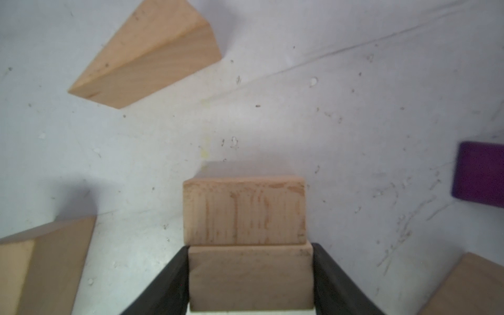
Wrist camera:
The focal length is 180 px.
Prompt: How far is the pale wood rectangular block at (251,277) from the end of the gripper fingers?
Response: 16 millimetres.

